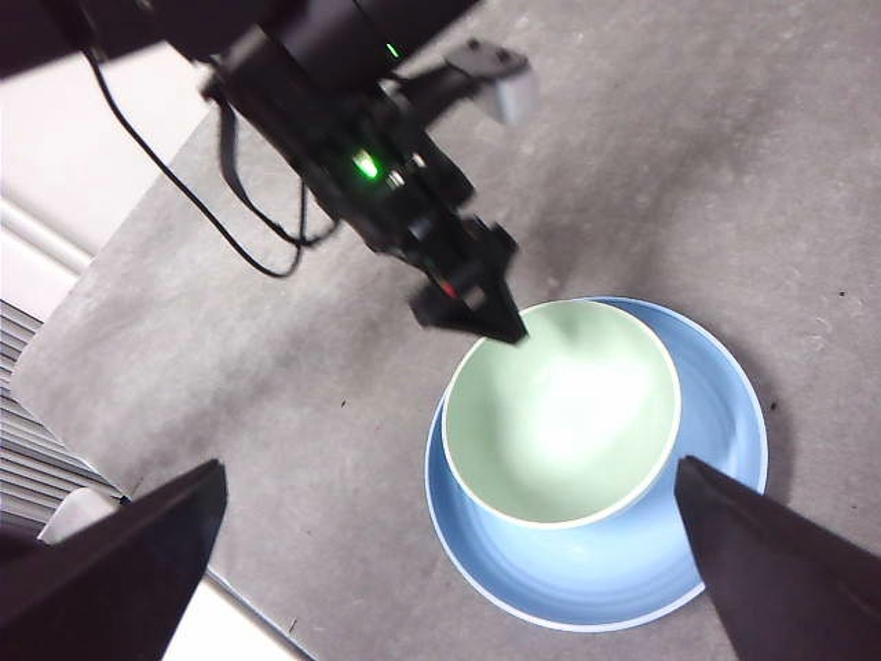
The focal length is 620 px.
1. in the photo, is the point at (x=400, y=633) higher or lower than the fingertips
The point at (x=400, y=633) is lower in the photo.
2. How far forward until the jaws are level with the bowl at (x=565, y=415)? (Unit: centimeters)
Approximately 24.5 centimeters.
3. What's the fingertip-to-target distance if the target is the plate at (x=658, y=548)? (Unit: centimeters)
The gap is 25.6 centimeters.
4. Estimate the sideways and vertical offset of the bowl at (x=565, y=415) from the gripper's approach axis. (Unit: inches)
Go 2.8 inches to the right and 4.8 inches down.
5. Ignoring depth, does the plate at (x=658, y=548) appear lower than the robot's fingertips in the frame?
Yes.
